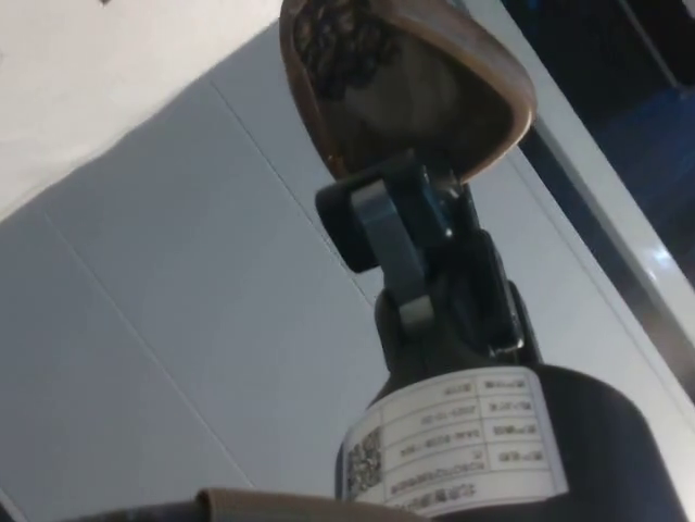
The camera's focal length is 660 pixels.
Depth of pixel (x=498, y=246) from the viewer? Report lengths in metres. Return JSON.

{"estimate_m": 1.35}

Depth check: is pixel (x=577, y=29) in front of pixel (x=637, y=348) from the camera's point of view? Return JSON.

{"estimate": false}

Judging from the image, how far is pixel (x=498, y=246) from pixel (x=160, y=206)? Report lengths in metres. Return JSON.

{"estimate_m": 0.69}

